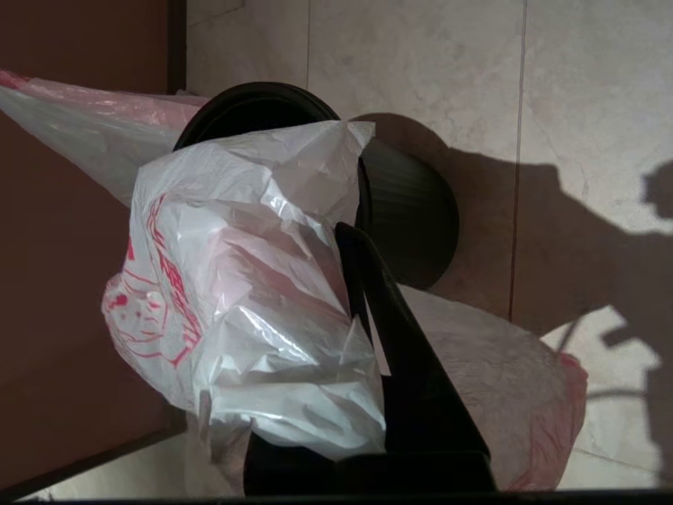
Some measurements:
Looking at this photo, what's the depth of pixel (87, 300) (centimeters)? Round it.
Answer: Its depth is about 71 centimeters.
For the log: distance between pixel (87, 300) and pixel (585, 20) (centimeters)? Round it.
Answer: Straight line: 77 centimeters.
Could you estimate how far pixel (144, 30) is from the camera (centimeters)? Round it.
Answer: 76 centimeters from the camera.
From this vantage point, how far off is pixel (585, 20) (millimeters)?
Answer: Roughly 472 millimeters.
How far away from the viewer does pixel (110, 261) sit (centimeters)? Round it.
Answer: It's 74 centimeters away.
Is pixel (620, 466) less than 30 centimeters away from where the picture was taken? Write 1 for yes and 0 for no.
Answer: 0
